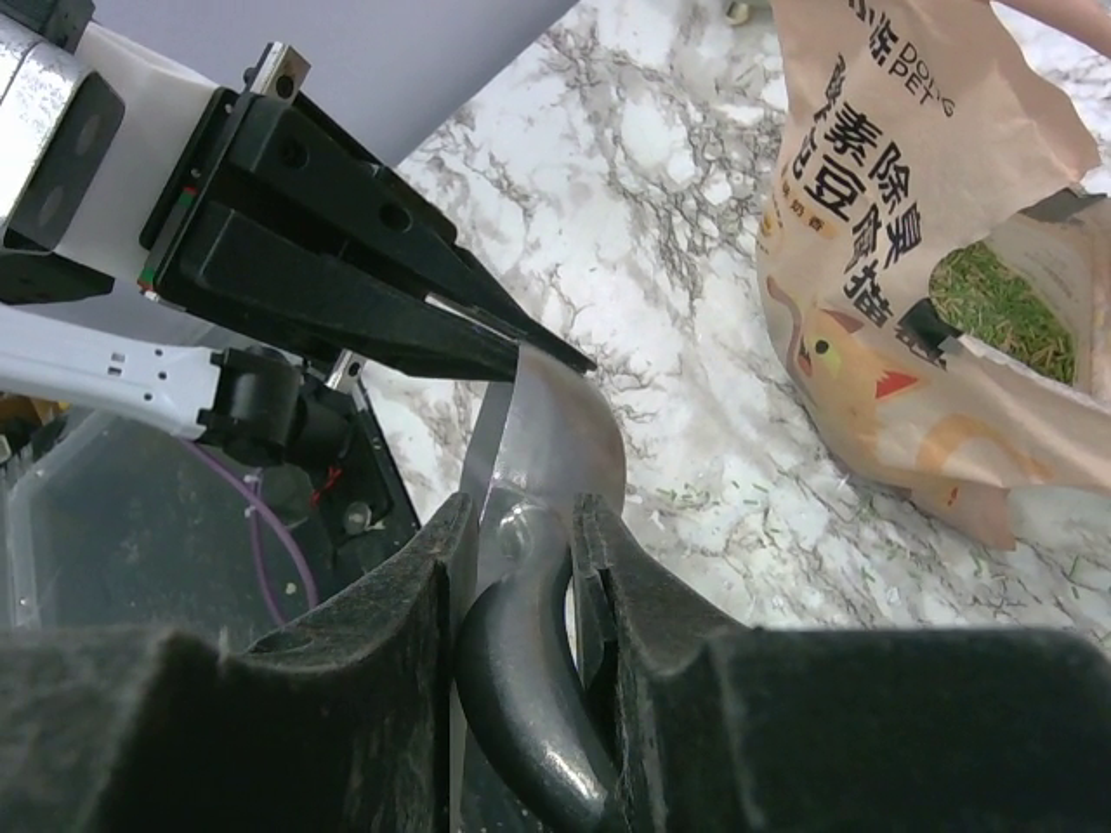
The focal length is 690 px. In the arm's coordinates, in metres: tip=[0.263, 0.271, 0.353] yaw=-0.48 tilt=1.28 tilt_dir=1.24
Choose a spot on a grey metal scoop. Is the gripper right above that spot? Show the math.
Grey metal scoop: pixel (545, 446)
Where the gripper would land: (541, 509)
Offset right in the picture ≈ -0.006 m
Offset up in the picture ≈ 0.020 m
Picture right, in the arm's axes = (cos(yaw), sin(yaw)) = (cos(-0.48), sin(-0.48)) = (0.887, -0.462)
Picture up, in the arm's axes = (-sin(yaw), cos(yaw)) = (0.462, 0.887)
Move = offset right · picture right + offset up · picture up = -0.006 · (0.887, -0.462) + 0.020 · (0.462, 0.887) = (0.004, 0.021) m
Target = tip + move = (0.263, 0.271) + (0.004, 0.021) = (0.267, 0.292) m
Distance to move = √(0.004² + 0.021²) = 0.021 m
Lined up (within 0.02 m)? 0.021 ≥ 0.02, so no
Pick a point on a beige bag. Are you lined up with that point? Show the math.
Beige bag: pixel (924, 134)
Where the gripper would land: (541, 509)
Offset right in the picture ≈ 0.108 m
Offset up in the picture ≈ 0.153 m
Picture right, in the arm's axes = (cos(yaw), sin(yaw)) = (cos(-0.48), sin(-0.48)) = (0.887, -0.462)
Picture up, in the arm's axes = (-sin(yaw), cos(yaw)) = (0.462, 0.887)
Move = offset right · picture right + offset up · picture up = 0.108 · (0.887, -0.462) + 0.153 · (0.462, 0.887) = (0.166, 0.086) m
Target = tip + move = (0.263, 0.271) + (0.166, 0.086) = (0.429, 0.357) m
Distance to move = √(0.166² + 0.086²) = 0.187 m
Lined up (within 0.02 m)? 0.187 ≥ 0.02, so no
